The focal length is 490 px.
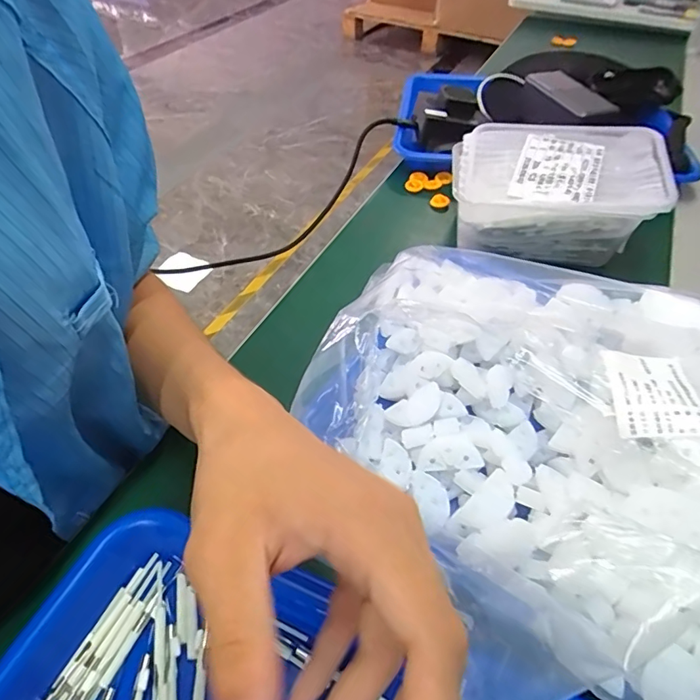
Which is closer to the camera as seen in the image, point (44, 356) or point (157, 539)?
point (44, 356)

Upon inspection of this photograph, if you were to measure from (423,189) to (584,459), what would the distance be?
0.351m

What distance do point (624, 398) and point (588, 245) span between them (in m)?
0.237

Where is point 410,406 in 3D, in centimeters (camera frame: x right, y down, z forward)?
(3.9, 3.6, 31.7)

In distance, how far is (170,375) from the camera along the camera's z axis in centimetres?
25.6

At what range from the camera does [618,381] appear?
0.253 metres

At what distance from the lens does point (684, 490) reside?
218mm

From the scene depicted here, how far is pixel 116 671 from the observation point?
0.764 feet

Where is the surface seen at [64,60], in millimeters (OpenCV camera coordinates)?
(-119, -121, 205)

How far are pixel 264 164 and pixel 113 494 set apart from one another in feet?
5.771

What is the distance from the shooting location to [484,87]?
65.8cm

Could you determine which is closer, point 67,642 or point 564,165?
point 67,642

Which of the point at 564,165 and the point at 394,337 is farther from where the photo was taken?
the point at 564,165

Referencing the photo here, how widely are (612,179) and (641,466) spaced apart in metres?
0.304

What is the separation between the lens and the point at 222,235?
1.561m

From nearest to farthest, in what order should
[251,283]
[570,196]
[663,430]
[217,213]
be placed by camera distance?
[663,430], [570,196], [251,283], [217,213]

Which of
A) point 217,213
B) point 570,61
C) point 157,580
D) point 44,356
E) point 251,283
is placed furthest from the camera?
point 217,213

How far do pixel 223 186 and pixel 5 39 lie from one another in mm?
1704

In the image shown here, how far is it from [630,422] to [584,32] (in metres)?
0.894

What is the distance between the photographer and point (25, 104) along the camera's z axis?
0.594ft

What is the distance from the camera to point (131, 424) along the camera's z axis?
281mm

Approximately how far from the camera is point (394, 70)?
236.5 centimetres

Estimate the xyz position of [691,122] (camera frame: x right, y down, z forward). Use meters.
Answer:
(0.416, -0.277, 0.599)
